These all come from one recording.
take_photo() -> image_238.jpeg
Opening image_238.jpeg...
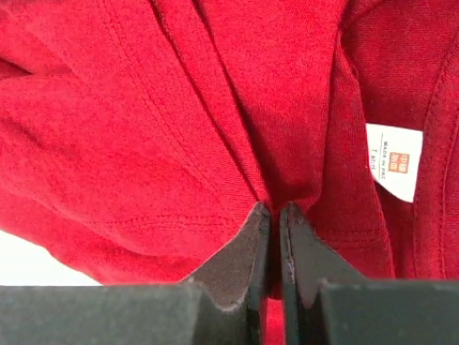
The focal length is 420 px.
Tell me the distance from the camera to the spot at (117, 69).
Approximately 17.4 centimeters.
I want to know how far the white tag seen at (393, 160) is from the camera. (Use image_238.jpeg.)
Approximately 14.0 centimeters.
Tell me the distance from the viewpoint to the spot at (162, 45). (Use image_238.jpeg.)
Approximately 16.2 centimeters.
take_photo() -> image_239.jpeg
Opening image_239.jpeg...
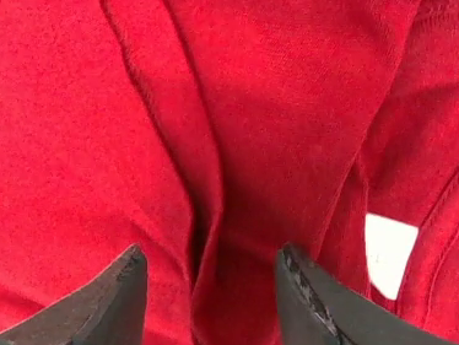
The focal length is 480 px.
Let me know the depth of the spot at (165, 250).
Approximately 17.1 centimeters.
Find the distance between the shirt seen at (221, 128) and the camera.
Approximately 14.9 centimeters.
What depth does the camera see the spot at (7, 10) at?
Approximately 15.7 centimeters.
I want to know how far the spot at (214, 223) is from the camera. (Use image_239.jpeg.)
Approximately 15.3 centimeters.
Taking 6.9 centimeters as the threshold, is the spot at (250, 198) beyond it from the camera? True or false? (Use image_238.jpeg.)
True.
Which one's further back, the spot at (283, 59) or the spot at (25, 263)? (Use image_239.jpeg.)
The spot at (25, 263).
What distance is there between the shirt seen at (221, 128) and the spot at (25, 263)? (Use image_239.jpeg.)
Approximately 9.9 centimeters.
